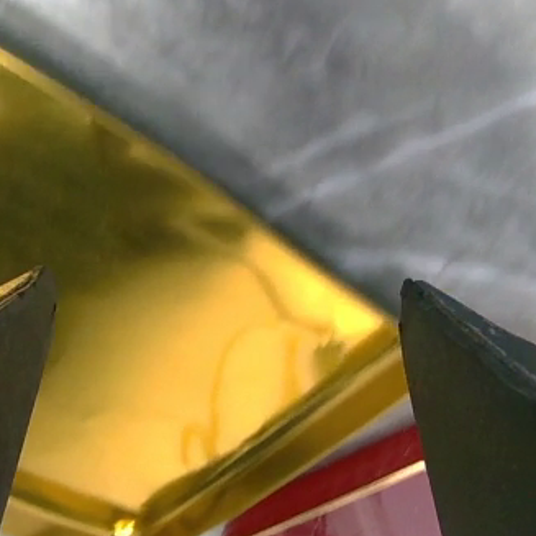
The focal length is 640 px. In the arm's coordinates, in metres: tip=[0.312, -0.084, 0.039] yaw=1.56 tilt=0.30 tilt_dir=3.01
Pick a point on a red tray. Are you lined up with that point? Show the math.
Red tray: pixel (348, 533)
Spot straight below the gripper: (225, 219)
Gap right in the picture ≈ 0.049 m
Gap up in the picture ≈ -0.158 m
Picture right, in the arm's axes = (cos(yaw), sin(yaw)) = (cos(1.56), sin(1.56)) = (0.011, 1.000)
Picture up, in the arm's axes = (-sin(yaw), cos(yaw)) = (-1.000, 0.011)
Move = gap right · picture right + gap up · picture up = 0.049 · (0.011, 1.000) + (-0.158) · (-1.000, 0.011) = (0.159, 0.047) m
New position = tip + move = (0.312, -0.084) + (0.159, 0.047) = (0.471, -0.037) m
Distance to move = √(0.159² + 0.047²) = 0.166 m
Lined up (within 0.02 m)? 0.166 ≥ 0.02, so no
